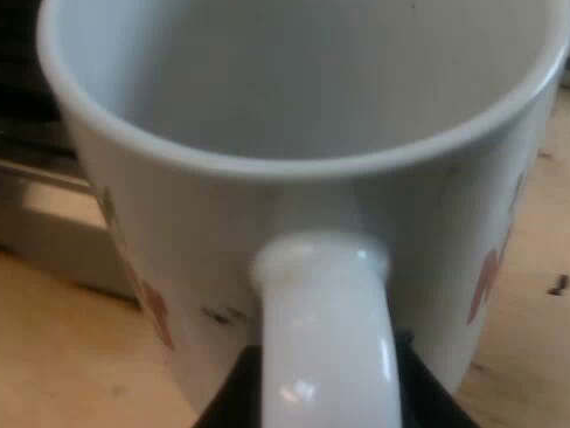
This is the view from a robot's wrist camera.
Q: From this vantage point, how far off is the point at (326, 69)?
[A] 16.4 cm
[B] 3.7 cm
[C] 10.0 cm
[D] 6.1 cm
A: [A] 16.4 cm
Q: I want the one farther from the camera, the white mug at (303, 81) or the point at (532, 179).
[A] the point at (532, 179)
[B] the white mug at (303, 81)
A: [A] the point at (532, 179)
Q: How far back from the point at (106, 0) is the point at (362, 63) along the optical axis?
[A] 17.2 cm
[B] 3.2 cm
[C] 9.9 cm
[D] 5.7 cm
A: [B] 3.2 cm
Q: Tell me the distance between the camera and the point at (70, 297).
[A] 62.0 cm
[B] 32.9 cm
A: [B] 32.9 cm
